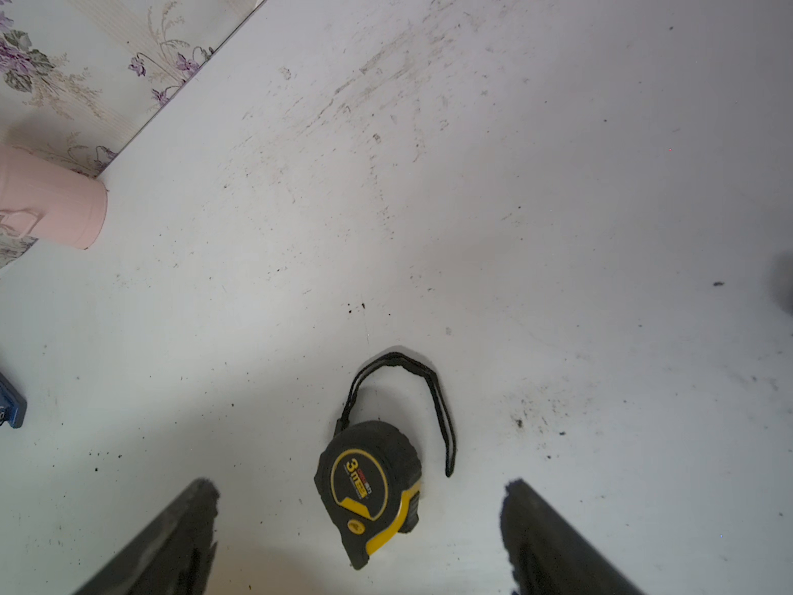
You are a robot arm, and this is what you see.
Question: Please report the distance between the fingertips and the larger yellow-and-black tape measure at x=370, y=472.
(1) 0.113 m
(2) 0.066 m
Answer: (1)

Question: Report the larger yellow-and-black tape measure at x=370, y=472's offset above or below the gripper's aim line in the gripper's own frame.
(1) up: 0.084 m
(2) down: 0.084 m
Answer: (2)

